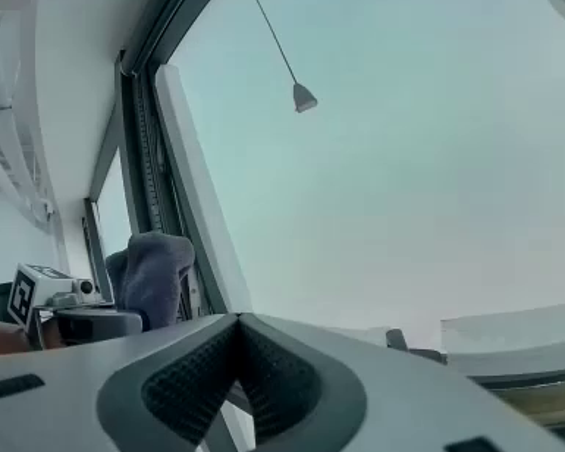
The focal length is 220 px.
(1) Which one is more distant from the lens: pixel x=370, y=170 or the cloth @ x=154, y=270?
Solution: Pixel x=370, y=170
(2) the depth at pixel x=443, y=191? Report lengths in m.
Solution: 0.264 metres
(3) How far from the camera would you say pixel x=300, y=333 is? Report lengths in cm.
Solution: 8.8 centimetres
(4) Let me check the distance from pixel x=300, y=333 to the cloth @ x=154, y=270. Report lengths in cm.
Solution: 15.3 centimetres
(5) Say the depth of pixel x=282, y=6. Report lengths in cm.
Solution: 29.2 centimetres
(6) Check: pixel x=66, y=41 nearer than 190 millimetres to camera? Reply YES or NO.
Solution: NO
